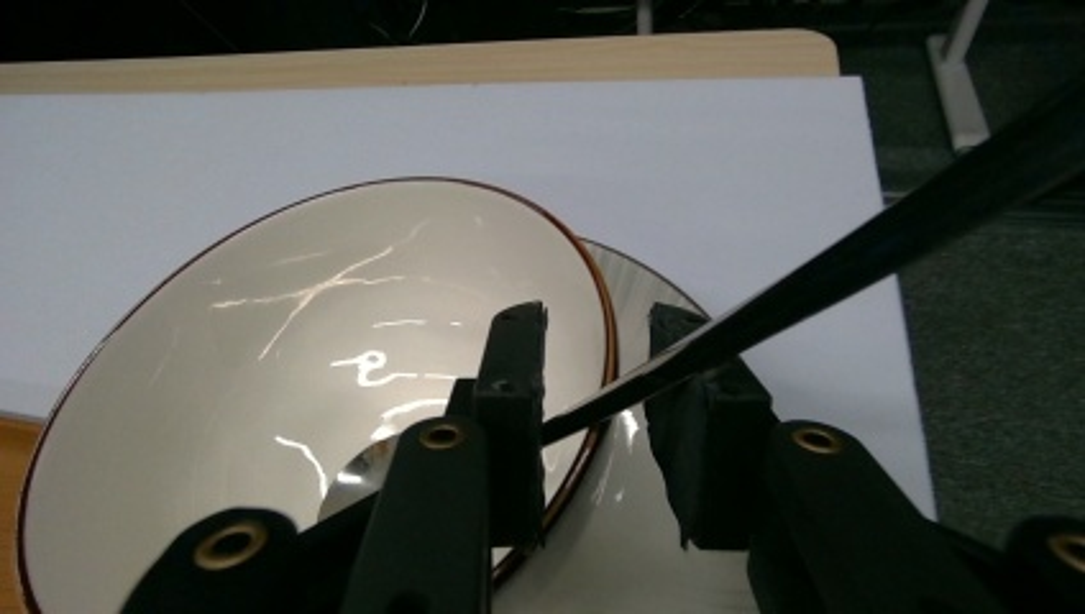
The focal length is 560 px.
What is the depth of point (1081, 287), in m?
0.94
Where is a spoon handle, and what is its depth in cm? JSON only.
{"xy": [1029, 159], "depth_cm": 3.3}
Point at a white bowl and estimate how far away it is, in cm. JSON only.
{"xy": [295, 349], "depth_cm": 15.3}
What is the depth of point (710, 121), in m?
0.26
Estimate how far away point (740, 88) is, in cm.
27.7
